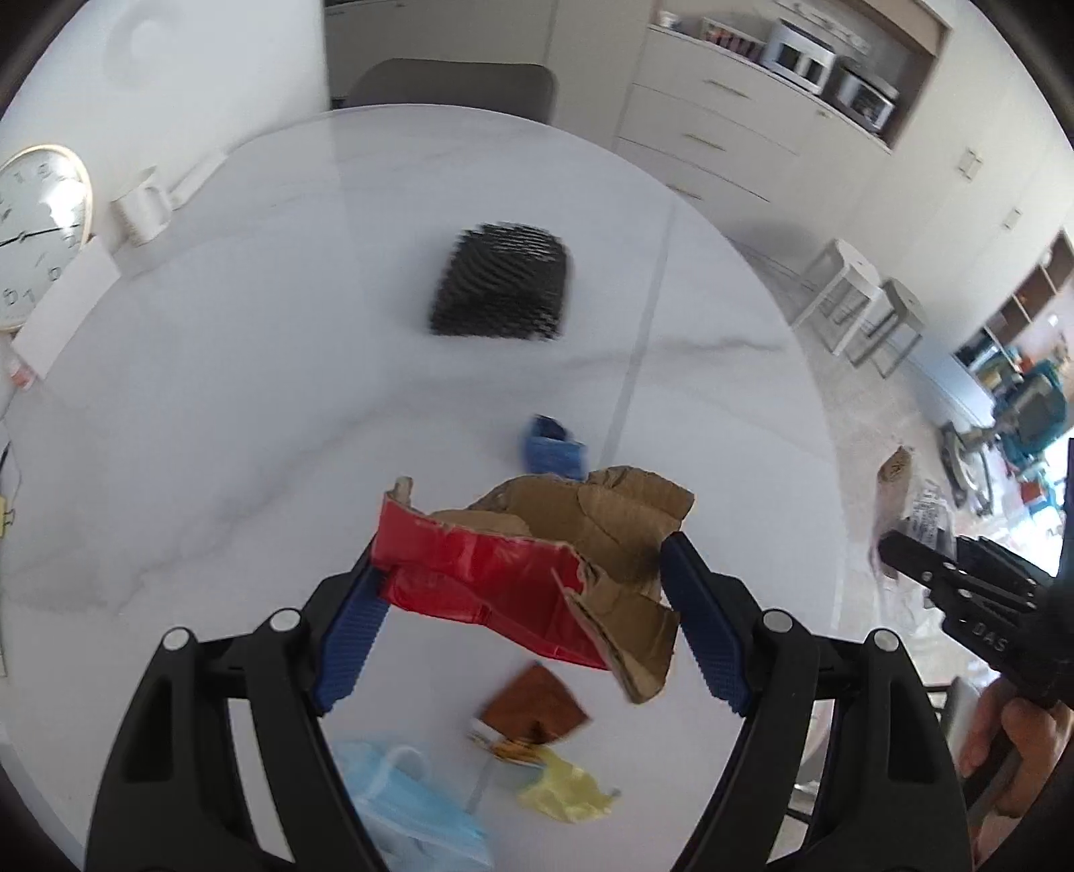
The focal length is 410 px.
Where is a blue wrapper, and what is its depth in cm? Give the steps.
Pixel: (553, 453)
Endpoints: (523, 442), (585, 451)
Size in pixels = sqrt((585 - 523)^2 + (451 - 442)^2) = 63 px
True size ≈ 4.4 cm
Depth = focal length * true size / size in pixels = 410 * 4.4 / 63 = 28.6 cm
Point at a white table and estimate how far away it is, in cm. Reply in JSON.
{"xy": [268, 402], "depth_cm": 28.2}
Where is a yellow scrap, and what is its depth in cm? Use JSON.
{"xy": [563, 791], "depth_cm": 17.5}
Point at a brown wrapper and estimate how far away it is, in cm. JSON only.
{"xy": [534, 707], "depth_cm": 20.3}
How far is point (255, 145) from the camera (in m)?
0.506
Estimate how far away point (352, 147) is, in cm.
49.1
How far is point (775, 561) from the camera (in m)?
0.278
